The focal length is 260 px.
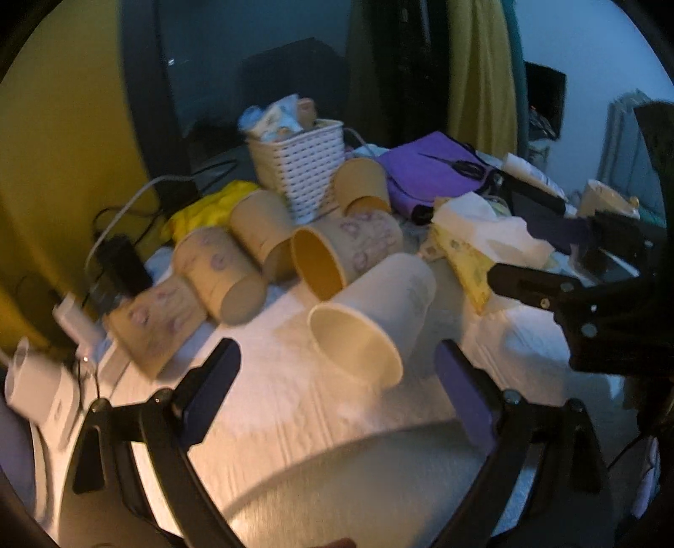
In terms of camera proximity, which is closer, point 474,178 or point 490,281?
point 490,281

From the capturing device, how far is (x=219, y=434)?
149mm

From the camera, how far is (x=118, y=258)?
7.48 inches

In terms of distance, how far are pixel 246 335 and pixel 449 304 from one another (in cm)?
18.3

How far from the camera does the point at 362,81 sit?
0.641 metres

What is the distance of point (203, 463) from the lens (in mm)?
131

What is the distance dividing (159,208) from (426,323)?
0.336 metres

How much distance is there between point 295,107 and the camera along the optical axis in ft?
0.870

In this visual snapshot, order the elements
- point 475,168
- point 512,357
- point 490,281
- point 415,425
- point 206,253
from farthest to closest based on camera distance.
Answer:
point 475,168
point 206,253
point 512,357
point 415,425
point 490,281

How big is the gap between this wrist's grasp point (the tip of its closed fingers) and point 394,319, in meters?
0.037

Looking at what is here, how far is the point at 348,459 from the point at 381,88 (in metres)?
0.988

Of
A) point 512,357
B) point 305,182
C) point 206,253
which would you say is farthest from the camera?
point 305,182

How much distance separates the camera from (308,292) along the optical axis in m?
0.241

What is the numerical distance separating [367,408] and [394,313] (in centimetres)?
7.3

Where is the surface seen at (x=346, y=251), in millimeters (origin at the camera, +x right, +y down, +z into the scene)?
(9, -18, 188)

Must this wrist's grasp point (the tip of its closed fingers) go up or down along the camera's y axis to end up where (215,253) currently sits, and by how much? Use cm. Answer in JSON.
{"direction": "up", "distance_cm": 5.4}

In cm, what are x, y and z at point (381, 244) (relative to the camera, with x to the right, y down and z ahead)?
(4.0, -2.6, 21.2)

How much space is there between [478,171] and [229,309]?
1.268 feet

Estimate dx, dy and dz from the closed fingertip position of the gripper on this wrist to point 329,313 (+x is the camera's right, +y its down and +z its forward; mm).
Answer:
(-2, -11, 26)

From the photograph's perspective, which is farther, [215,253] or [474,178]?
[474,178]

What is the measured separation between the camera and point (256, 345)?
20.5 cm

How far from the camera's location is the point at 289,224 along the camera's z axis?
24.1 cm

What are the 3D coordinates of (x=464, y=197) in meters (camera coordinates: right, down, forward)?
(0.136, -0.082, 0.234)

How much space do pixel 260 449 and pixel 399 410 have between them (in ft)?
0.329

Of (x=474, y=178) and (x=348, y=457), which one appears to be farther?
(x=474, y=178)

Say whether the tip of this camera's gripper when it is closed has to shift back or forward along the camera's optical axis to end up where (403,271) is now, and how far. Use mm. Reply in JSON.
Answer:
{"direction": "forward", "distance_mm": 39}

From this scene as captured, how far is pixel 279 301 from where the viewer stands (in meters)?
0.237
